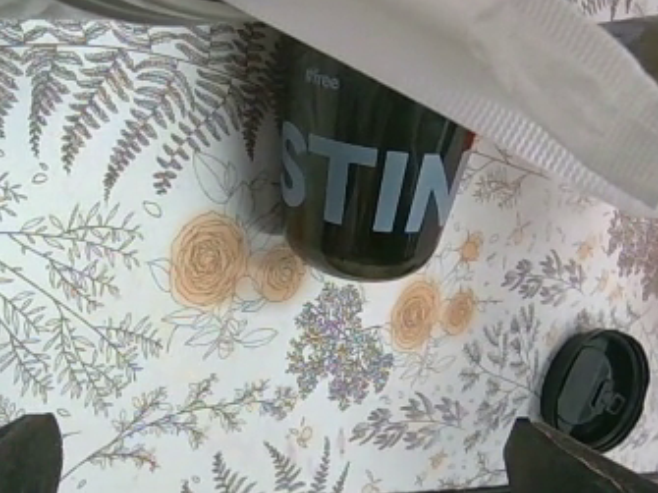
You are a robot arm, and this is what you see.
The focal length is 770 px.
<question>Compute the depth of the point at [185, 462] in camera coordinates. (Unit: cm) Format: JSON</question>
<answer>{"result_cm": 33}</answer>
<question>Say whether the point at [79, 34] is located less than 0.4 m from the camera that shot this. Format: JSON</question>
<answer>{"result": true}</answer>
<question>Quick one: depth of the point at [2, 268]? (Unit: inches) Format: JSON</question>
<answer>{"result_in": 10}</answer>
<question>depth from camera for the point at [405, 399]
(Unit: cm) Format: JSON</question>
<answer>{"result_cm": 44}</answer>
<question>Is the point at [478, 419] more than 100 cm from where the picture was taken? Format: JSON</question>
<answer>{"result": false}</answer>
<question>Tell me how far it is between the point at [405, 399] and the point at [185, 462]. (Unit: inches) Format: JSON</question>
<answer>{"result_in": 6}</answer>
